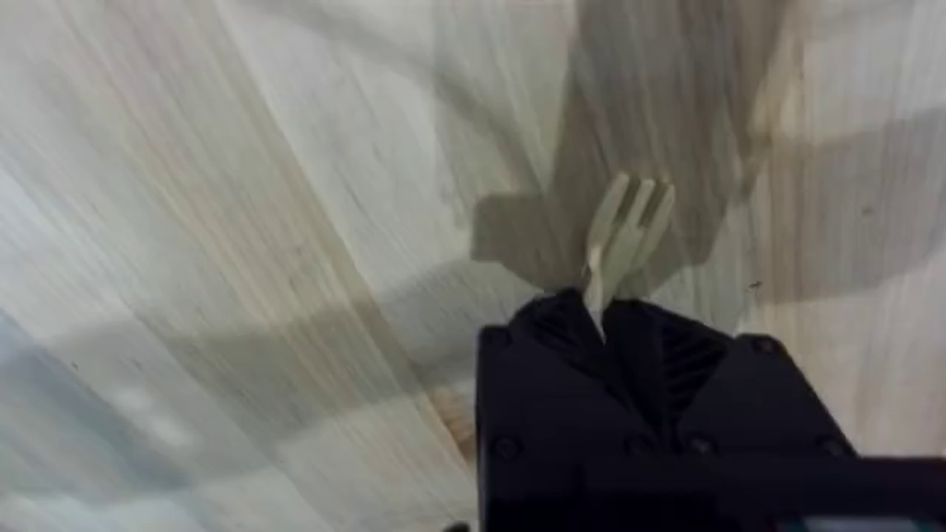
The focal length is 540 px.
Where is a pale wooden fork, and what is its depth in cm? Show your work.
Position in the image: (628, 232)
Edges: (588, 232), (647, 261)
Apparent span = sqrt((647 - 588)**2 + (261 - 232)**2) = 66 px
True span ~ 2.4 cm
Distance from the camera = focal length * true span / apparent span = 540 * 2.4 / 66 = 19.6 cm
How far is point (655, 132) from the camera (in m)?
0.168
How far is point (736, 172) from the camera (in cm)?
17.7
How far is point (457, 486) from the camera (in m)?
0.281
